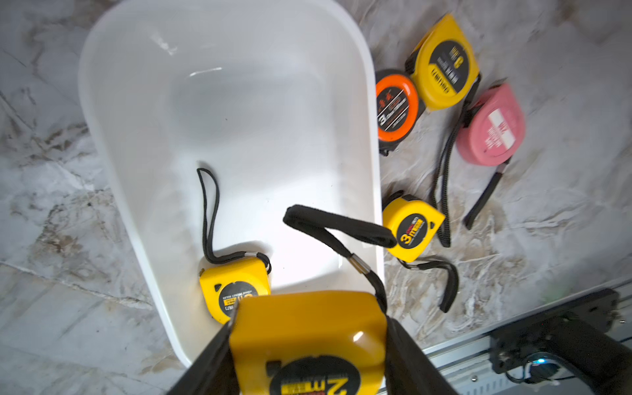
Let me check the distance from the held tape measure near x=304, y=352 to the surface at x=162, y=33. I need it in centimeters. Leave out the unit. 18.0
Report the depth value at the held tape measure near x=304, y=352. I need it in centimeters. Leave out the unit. 7.8
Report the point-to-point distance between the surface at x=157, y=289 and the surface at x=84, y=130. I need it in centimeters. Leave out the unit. 13.4
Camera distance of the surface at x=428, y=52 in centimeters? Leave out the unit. 17.5
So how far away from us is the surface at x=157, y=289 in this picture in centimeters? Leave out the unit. 15.3
